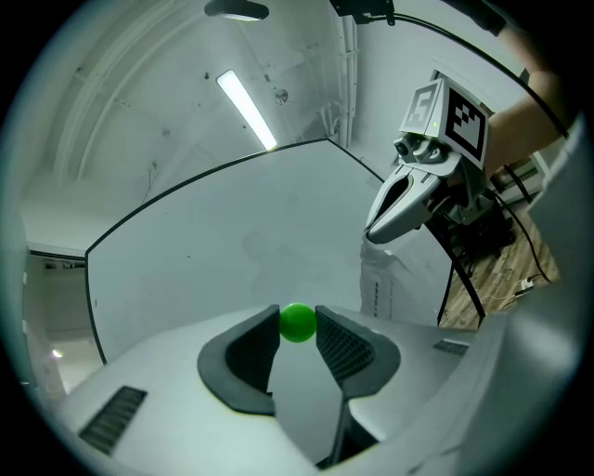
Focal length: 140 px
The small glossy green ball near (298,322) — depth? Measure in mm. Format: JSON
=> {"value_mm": 96}
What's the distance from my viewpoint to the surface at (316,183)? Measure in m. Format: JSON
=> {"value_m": 0.46}
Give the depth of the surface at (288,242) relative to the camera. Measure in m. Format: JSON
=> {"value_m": 0.34}
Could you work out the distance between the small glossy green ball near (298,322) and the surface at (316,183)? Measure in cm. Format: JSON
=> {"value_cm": 44}
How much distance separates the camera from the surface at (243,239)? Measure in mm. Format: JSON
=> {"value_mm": 322}
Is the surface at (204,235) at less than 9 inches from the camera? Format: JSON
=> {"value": false}
